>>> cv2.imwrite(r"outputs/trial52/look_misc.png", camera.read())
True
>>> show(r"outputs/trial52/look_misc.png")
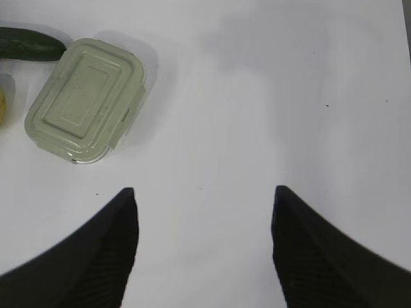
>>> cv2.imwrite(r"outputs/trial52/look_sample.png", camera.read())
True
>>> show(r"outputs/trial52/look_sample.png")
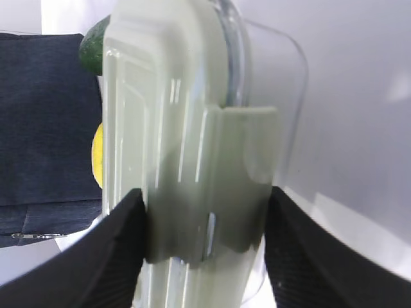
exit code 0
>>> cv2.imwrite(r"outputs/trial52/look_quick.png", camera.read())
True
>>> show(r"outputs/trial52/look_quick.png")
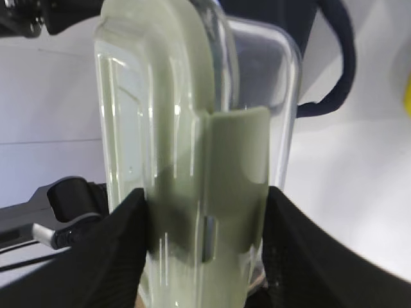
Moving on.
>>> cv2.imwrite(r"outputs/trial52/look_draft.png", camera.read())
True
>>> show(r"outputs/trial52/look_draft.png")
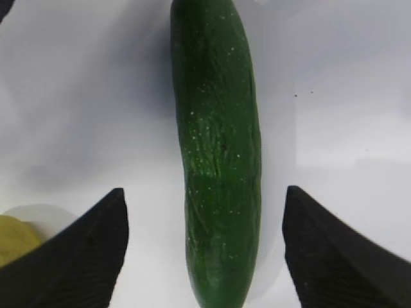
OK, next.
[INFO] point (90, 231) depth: 86mm
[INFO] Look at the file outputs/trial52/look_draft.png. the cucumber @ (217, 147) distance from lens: 154mm
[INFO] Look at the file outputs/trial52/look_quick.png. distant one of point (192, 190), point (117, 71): point (117, 71)
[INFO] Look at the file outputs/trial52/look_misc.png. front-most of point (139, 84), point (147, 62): point (139, 84)
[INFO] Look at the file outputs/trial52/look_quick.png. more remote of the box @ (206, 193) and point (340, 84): point (340, 84)
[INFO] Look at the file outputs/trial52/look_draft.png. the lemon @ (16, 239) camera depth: 171mm
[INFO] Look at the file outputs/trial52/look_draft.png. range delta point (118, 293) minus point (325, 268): 104mm
